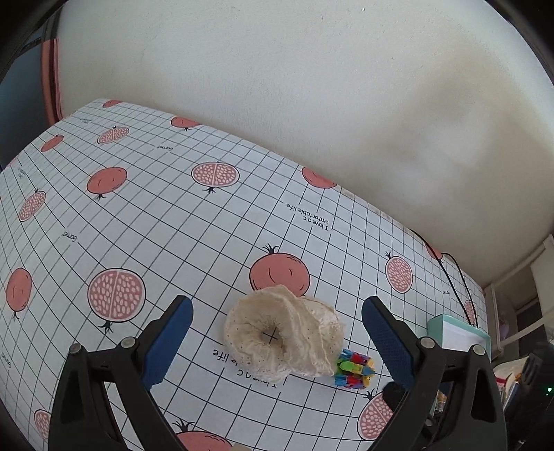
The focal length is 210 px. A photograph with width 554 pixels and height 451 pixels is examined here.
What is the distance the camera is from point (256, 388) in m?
0.162

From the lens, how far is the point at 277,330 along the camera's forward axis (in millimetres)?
186

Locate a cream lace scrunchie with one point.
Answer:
(282, 335)

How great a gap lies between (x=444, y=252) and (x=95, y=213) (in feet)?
2.381

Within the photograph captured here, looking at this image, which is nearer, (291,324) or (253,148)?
(291,324)

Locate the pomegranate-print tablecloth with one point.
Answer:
(156,215)

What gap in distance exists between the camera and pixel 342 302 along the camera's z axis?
0.789 feet

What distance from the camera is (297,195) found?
32.3cm

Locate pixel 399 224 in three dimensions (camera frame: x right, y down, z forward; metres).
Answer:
(0.239, -0.027, 0.364)

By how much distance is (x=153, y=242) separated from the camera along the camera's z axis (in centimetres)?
21.4

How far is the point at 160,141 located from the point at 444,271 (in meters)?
0.615

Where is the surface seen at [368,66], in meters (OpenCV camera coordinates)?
(0.158, -0.294, 0.248)

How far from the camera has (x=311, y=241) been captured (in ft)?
0.916

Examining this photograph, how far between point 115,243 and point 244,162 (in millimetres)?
231

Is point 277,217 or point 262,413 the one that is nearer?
point 262,413

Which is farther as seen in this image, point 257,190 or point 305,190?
point 305,190

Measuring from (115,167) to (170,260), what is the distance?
7.92 inches

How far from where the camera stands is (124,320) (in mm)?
158

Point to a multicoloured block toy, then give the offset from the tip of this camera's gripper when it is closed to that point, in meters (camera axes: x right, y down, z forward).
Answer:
[354,368], offset (0.073, 0.086, 0.031)

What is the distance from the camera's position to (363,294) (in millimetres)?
256
